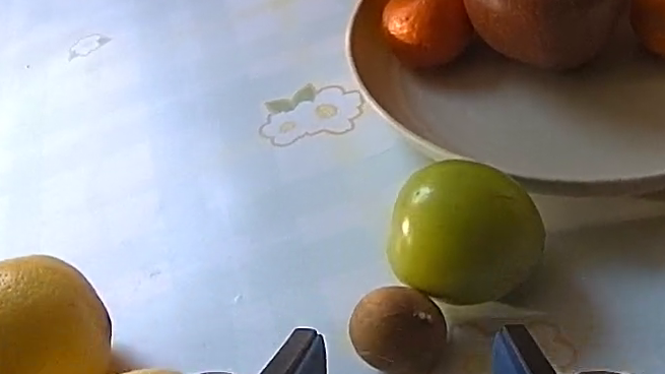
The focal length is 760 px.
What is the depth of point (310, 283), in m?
0.265
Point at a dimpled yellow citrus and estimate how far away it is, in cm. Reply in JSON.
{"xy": [22, 324], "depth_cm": 20.7}
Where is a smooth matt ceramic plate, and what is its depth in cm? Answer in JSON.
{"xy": [632, 122], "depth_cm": 29.4}
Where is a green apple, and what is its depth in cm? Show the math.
Location: (468, 233)
Edge pixels: (391, 218), (542, 248)
Size in pixels = sqrt((542 - 391)^2 + (248 - 218)^2) = 154 px
Physical size ≈ 4.7 cm
Distance = focal length * physical size / size in pixels = 760 * 4.7 / 154 = 23.2 cm
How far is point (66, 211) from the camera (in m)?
0.308
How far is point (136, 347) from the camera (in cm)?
25.4
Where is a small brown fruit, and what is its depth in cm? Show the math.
Location: (400, 333)
Edge pixels: (348, 329), (446, 329)
Size in pixels = 446 - 348 = 98 px
Physical size ≈ 2.9 cm
Distance = focal length * physical size / size in pixels = 760 * 2.9 / 98 = 22.5 cm
